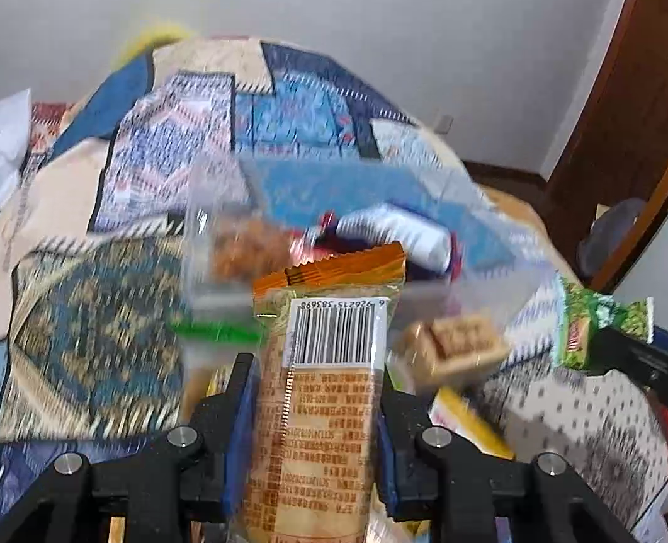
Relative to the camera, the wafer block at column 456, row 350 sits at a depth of 0.234 meters.
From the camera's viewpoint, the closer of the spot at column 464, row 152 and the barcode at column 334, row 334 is the barcode at column 334, row 334.
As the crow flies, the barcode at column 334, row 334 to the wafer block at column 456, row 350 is 0.158 meters.
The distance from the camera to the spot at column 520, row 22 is 1.387 meters.
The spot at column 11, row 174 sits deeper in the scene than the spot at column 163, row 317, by 0.302 meters.
